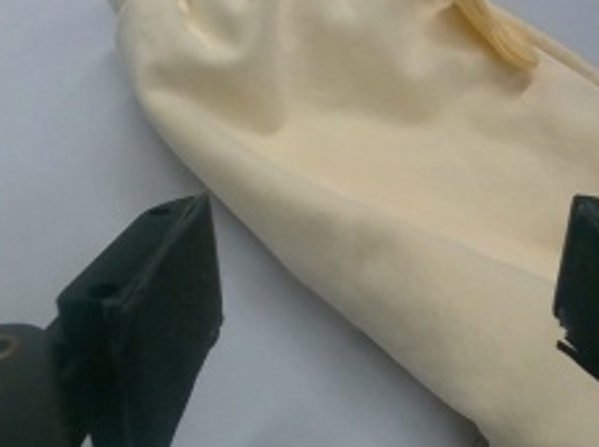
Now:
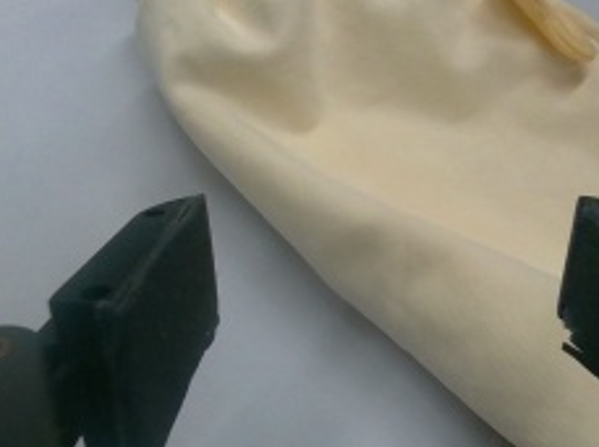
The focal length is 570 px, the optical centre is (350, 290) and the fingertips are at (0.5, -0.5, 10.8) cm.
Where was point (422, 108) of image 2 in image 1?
[380, 113]
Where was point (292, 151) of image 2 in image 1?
[260, 152]
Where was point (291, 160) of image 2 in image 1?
[259, 161]
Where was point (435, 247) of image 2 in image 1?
[398, 239]
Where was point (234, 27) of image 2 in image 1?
[203, 39]
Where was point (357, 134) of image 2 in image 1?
[319, 136]
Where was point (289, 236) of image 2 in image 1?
[259, 232]
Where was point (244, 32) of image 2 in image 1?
[212, 43]
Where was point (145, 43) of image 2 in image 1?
[123, 56]
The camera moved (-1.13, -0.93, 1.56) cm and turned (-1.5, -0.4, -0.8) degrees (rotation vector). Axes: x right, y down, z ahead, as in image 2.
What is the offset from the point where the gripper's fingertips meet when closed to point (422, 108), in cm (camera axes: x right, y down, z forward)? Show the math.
Match in image 1: (380, 113)
Lens distortion: small
Corrected for the turn = (380, 113) rotated by (1.5, 0.4, 0.8) degrees = (387, 97)
Shift in x = 387 - 422 = -35 px
Pixels from centre = 387 - 350 = 37 px
Depth = (focal length * move right - pixels from centre * move ahead) / shift = (570 * (-1.13) - 37 * 1.56) / (-35) = (-644.1 - 57.72) / (-35) = -701.82 / (-35) = 20.1 cm
Right of the camera = (x - centre x) * depth / focal length = (422 - 350) * 20.1 / 570 = 2.5 cm
Down from the camera = (y - centre y) * depth / focal length = (108 - 290) * 20.1 / 570 = -6.4 cm
From the fingertips = (right, down, depth) - fingertips = (2.5, -6.4, 20.1) - (0.5, -0.5, 10.8) = (2.0, -5.9, 9.3) cm
Between the fingers? no
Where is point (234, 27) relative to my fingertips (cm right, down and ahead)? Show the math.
Match in image 1: (203, 39)
Lens distortion: small
Corrected for the turn = (203, 39) rotated by (1.5, 0.4, 0.8) degrees = (209, 19)
Shift in x = 209 - 234 = -25 px
Pixels from centre = 209 - 350 = -141 px
Depth = (focal length * move right - pixels from centre * move ahead) / shift = (570 * (-1.13) - (-141) * 1.56) / (-25) = (-644.1 - (-219.96)) / (-25) = -424.14 / (-25) = 17.0 cm
Right of the camera = (x - centre x) * depth / focal length = (234 - 350) * 17.0 / 570 = -3.5 cm
Down from the camera = (y - centre y) * depth / focal length = (27 - 290) * 17.0 / 570 = -7.8 cm
From the fingertips = (right, down, depth) - fingertips = (-3.5, -7.8, 17.0) - (0.5, -0.5, 10.8) = (-4.0, -7.3, 6.2) cm
Between the fingers? no
